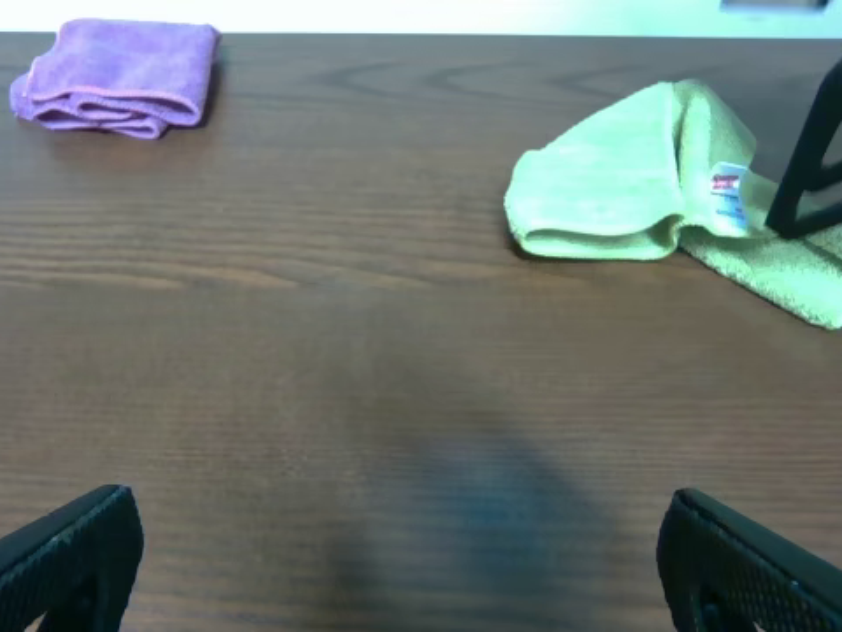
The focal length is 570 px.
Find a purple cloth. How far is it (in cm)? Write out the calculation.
Position in the image: (120, 76)
Edges: (28, 73), (208, 83)
Span in the image = sqrt((208 - 28)**2 + (83 - 73)**2) = 180 px
True span ~ 12.6 cm
Distance from the camera = focal length * true span / span in the image = 570 * 12.6 / 180 = 39.9 cm
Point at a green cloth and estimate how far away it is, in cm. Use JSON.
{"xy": [607, 201], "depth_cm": 31.1}
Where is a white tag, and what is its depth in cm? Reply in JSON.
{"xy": [728, 174], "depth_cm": 31.8}
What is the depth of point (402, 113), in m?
0.444
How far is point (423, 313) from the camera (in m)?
0.300
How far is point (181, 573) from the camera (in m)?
0.209
